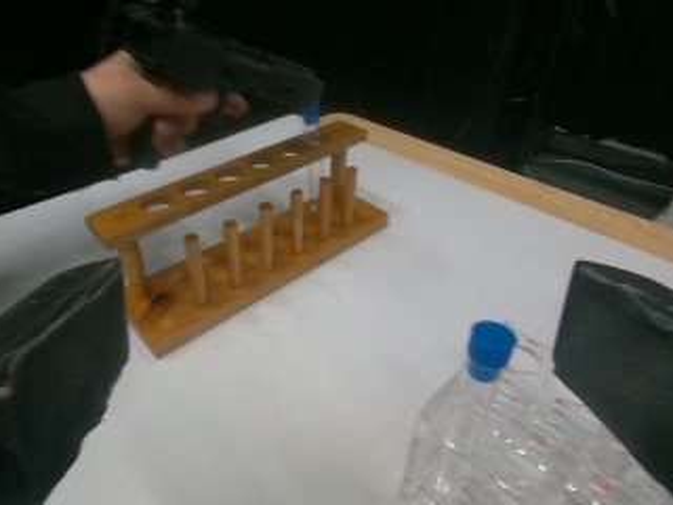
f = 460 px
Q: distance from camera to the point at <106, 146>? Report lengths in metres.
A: ~0.297 m.
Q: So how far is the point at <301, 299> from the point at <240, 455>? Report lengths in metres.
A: ~0.131 m.
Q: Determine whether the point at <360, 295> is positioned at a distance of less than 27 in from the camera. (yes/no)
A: Yes.
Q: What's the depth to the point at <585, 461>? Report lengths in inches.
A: ~7.4 in.
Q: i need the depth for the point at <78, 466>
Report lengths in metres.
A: ~0.238 m.
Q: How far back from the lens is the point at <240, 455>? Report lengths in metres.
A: ~0.251 m.
